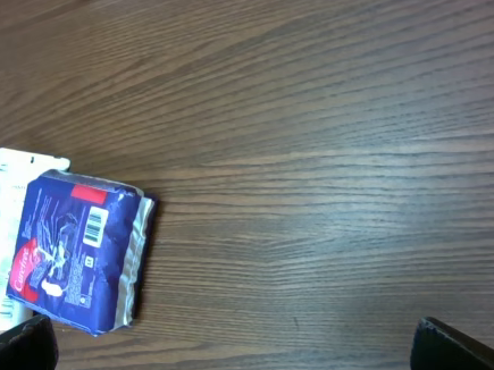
Which way, left or right, should a helper shove the purple pack at 88,215, as seen by the camera, so the gap between it and the gripper grows?
a. left
b. right
a.
Would the centre of the photo get closer to the purple pack at 88,215 if the purple pack at 88,215 were nudged slightly leftward?
a. no
b. yes
a.
